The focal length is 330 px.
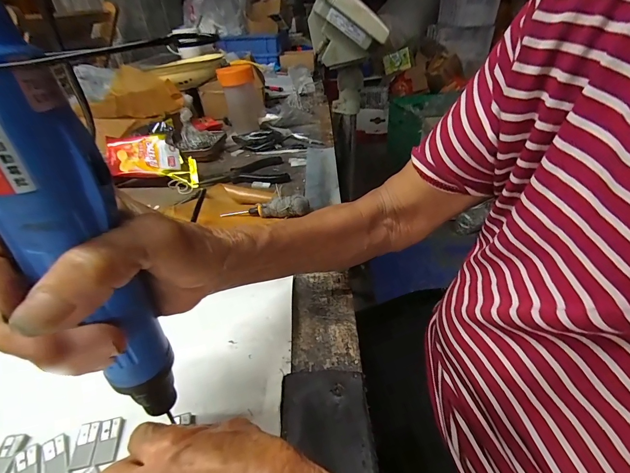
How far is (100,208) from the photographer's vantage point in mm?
123

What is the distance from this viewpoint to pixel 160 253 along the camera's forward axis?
136mm

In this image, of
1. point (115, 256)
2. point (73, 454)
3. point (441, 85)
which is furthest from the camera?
point (441, 85)

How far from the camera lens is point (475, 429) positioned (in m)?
0.24

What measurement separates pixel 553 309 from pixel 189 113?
661 millimetres

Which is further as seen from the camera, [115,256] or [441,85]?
[441,85]

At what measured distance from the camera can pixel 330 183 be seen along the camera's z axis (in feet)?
1.71

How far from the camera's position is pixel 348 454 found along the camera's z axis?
20.1 centimetres

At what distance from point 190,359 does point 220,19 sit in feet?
5.78

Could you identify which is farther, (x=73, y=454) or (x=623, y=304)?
(x=73, y=454)

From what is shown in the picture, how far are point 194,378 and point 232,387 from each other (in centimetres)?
3.2

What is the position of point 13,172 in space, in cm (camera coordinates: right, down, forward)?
(-9.4, -2.0, 10.1)

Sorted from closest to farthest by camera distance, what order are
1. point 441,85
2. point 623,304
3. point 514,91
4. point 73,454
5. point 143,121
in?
1. point 623,304
2. point 514,91
3. point 73,454
4. point 143,121
5. point 441,85

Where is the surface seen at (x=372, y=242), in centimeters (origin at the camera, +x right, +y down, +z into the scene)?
(5.4, 0.5, 30.5)

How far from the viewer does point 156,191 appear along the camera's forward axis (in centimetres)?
55.3

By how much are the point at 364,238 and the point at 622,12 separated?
0.676ft

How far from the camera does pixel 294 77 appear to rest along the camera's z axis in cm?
82.5

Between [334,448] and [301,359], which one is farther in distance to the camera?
[301,359]

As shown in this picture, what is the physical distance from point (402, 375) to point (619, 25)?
0.51 metres

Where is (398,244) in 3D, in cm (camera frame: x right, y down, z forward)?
(8.5, 0.8, 33.1)

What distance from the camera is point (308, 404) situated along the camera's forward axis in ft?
0.74

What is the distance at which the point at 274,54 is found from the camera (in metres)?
1.50

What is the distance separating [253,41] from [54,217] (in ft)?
5.81
